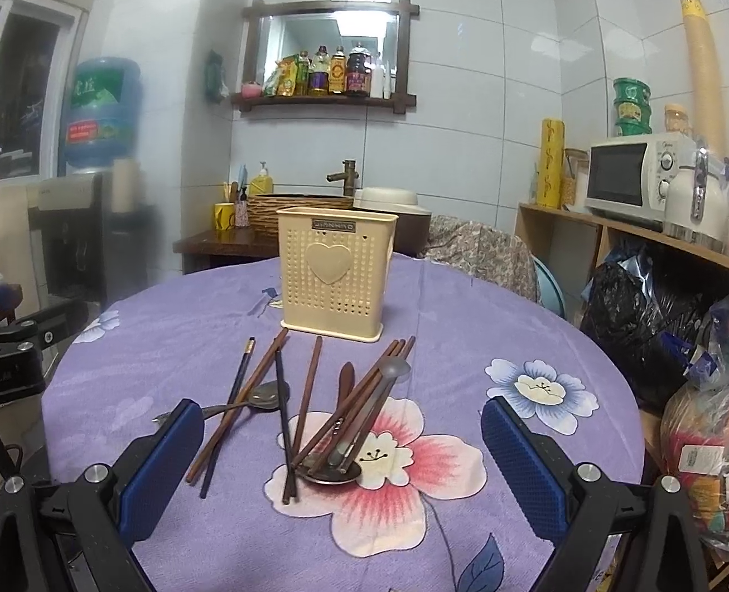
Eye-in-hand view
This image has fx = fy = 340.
Measured from the camera, the spot at pixel [291, 93] is 46 inches away.
From the lens, the spot at pixel [140, 208] is about 35 inches away.
The spot at pixel [139, 158] appears at a camera distance of 38 inches.
The segment joining the spot at pixel [140, 208] and the spot at pixel [449, 181] has a length of 46 inches.
